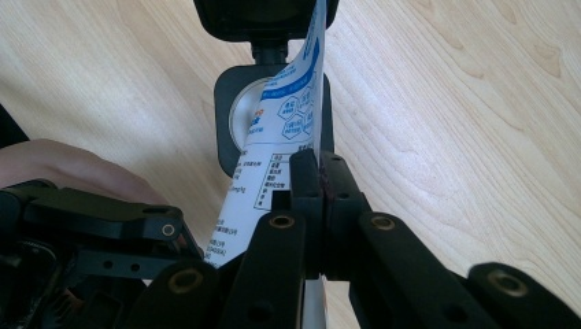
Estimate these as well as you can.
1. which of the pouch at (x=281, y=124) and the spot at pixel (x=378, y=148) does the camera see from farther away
The spot at pixel (x=378, y=148) is farther.
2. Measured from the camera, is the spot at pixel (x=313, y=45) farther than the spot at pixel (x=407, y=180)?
No
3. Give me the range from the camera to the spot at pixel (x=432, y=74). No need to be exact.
Looks like 11 inches.
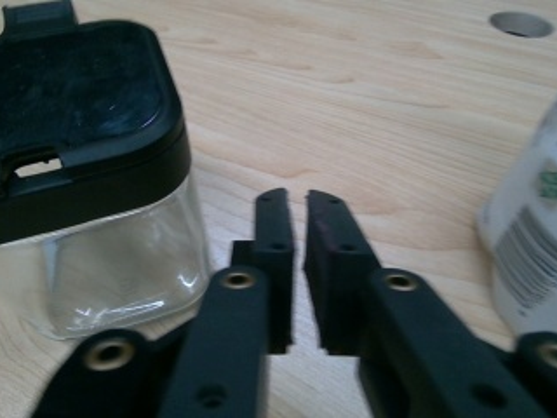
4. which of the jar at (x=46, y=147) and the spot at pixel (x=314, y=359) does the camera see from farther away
The spot at pixel (x=314, y=359) is farther.
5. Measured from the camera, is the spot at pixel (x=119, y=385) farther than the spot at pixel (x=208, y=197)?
No
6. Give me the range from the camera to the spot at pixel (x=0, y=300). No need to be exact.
Looks like 6 inches.
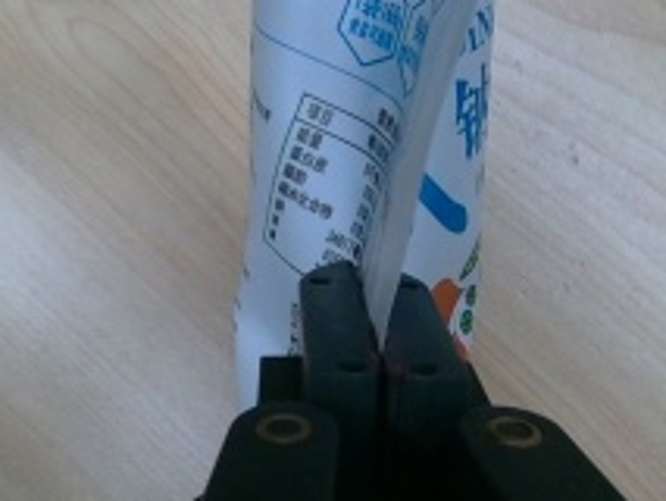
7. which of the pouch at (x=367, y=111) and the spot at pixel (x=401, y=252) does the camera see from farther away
The pouch at (x=367, y=111) is farther.
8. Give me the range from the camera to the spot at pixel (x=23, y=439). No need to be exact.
Looks like 9 inches.
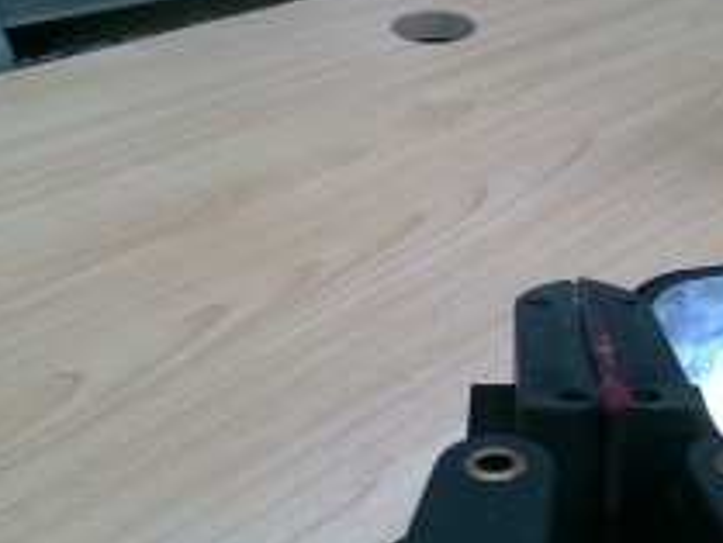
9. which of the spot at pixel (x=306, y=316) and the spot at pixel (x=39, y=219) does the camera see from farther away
The spot at pixel (x=39, y=219) is farther.
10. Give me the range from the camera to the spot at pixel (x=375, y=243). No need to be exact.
Looks like 12 inches.
